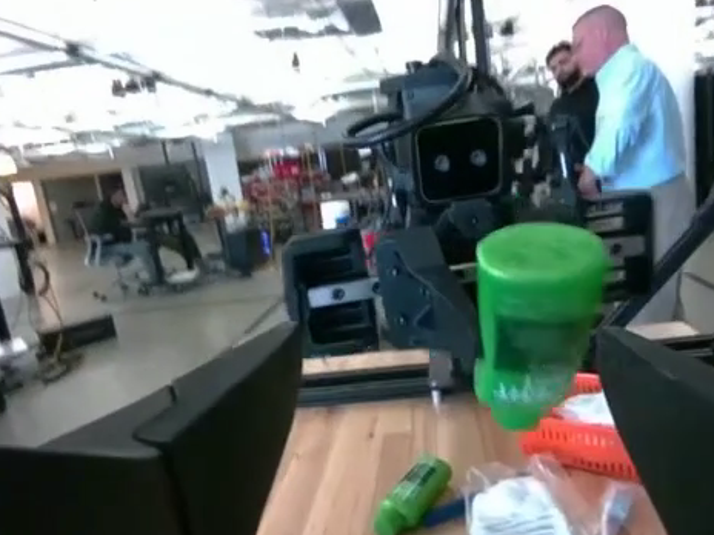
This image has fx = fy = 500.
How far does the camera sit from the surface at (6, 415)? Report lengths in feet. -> 10.1
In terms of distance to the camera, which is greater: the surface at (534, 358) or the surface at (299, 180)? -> surface at (299, 180)
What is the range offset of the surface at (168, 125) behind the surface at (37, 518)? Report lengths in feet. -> 15.9
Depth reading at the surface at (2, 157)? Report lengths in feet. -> 15.3
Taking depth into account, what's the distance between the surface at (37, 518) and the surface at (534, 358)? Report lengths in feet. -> 0.5
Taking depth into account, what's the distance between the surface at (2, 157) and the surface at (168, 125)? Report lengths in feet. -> 4.6
